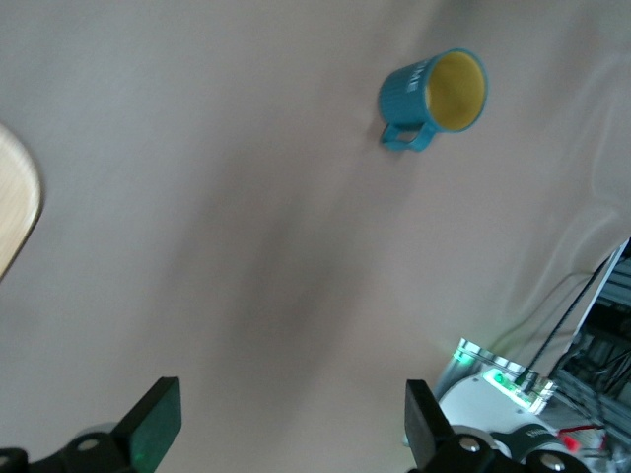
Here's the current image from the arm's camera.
Q: How far away is the handle near x=390, y=140 from the hand's fingertips in centimeters? No need to be exact.
A: 35 cm.
Q: what is distance of the cup to the camera
In centimeters, please. No need to be exact.
A: 45 cm.
Q: Where do I need to move, side to side and up and down, to be pointing at the cup in centimeters? No need to be exact.
A: 15 cm right; 21 cm up.
